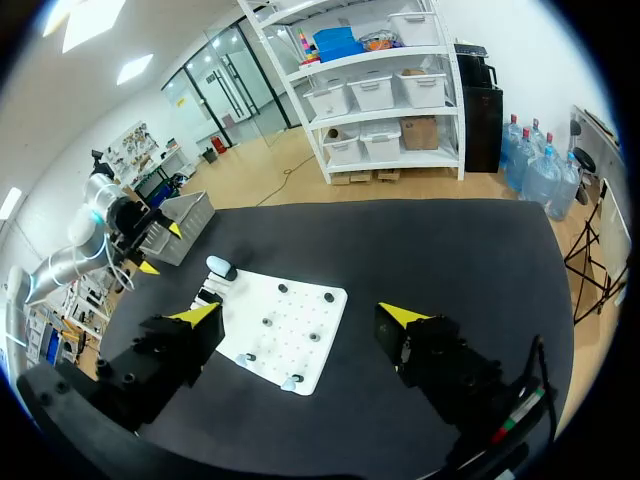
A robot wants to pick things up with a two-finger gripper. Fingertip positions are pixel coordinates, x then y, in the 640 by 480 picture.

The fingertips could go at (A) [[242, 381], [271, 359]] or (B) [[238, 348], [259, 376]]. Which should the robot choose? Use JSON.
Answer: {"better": "B", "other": "slips"}

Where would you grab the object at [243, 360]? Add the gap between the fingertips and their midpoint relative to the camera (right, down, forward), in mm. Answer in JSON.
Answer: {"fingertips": [[245, 373], [252, 347]], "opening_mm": 43, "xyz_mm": [-83, 182, 254]}

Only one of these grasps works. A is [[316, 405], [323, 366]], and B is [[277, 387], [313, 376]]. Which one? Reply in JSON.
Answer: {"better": "B", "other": "misses"}

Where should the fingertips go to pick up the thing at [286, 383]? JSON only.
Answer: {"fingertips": [[283, 380], [310, 384]]}

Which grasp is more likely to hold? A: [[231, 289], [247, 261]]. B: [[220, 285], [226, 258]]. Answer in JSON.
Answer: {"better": "B", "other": "slips"}

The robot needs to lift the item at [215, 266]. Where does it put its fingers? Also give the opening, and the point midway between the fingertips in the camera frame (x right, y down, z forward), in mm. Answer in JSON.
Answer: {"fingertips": [[218, 282], [230, 261]], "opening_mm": 49, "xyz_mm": [-157, 73, 377]}

